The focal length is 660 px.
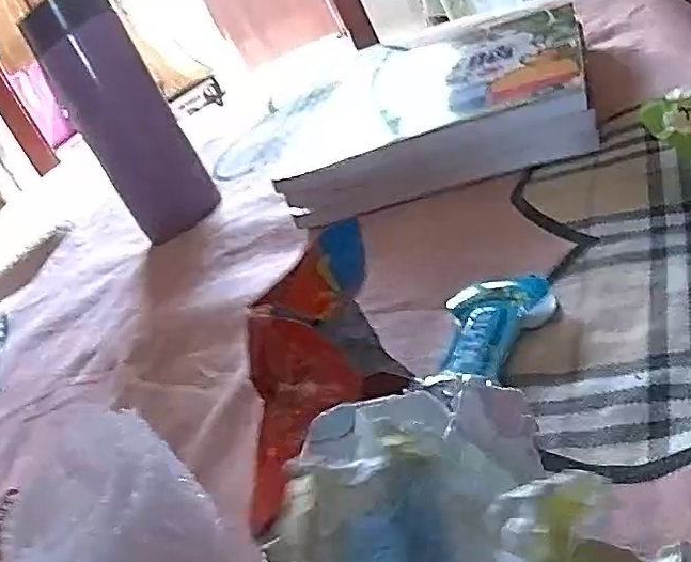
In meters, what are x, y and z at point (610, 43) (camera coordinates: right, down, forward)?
(0.156, -0.156, 0.372)

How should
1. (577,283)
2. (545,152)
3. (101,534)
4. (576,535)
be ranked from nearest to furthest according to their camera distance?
1. (576,535)
2. (101,534)
3. (577,283)
4. (545,152)

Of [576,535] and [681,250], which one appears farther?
[681,250]

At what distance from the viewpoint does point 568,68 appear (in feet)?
0.97

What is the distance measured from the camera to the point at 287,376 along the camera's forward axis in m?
0.20

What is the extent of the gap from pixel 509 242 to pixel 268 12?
3541mm

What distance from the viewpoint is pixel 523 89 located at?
0.29m

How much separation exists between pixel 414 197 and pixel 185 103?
3509mm

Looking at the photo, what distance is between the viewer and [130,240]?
499 mm

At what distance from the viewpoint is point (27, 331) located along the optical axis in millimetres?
470

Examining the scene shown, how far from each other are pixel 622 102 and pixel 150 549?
11.12 inches

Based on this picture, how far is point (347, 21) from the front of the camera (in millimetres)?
2410

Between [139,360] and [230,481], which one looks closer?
[230,481]

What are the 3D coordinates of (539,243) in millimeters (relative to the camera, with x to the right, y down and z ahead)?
(71, -15, 237)

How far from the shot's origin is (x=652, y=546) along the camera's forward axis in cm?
12.5

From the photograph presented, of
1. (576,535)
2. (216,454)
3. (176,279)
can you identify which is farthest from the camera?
(176,279)

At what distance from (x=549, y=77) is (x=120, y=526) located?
262mm

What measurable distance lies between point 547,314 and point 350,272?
0.209ft

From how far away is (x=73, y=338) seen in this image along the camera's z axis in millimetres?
401

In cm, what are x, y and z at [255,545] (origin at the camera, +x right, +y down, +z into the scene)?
(-2.9, 7.7, 18.6)

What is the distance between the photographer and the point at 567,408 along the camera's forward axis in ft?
0.56

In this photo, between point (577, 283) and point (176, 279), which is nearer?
point (577, 283)

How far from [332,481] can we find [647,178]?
19.1 centimetres
